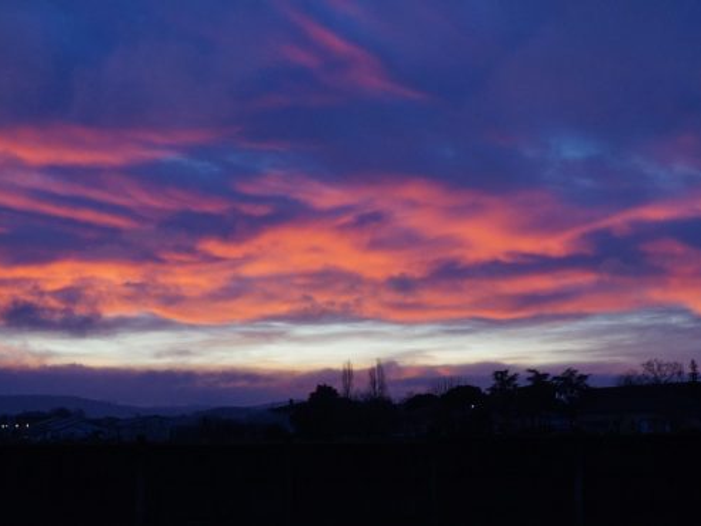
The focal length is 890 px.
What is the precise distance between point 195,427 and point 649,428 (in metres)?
26.6

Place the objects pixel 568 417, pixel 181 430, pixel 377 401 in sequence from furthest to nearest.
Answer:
1. pixel 568 417
2. pixel 377 401
3. pixel 181 430

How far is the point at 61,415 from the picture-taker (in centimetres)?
6155

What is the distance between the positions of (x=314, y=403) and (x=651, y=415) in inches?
860

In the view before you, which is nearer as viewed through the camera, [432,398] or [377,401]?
[377,401]

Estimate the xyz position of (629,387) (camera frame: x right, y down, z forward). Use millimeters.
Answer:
(19442, 8678, 61573)

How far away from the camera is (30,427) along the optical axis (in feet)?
178

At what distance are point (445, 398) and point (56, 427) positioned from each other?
2730cm

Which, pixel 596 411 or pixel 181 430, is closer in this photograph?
pixel 181 430

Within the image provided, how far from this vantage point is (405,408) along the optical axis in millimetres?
62821

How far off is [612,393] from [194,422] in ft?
94.1

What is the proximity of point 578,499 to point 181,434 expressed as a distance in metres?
25.1

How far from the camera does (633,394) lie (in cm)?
5856

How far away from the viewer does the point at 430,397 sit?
70164 mm

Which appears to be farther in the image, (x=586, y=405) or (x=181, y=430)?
(x=586, y=405)

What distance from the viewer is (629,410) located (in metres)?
55.5

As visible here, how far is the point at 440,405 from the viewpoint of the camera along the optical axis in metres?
60.3

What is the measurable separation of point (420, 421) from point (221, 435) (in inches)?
863

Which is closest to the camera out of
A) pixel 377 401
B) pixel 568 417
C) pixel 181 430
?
pixel 181 430

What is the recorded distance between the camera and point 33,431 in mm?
51751

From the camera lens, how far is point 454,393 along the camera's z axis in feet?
222

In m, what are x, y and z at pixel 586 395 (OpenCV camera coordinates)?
(17.12, 9.64, 64.11)

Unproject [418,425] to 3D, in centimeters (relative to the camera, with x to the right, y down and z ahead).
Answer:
(380, 905, 4941)
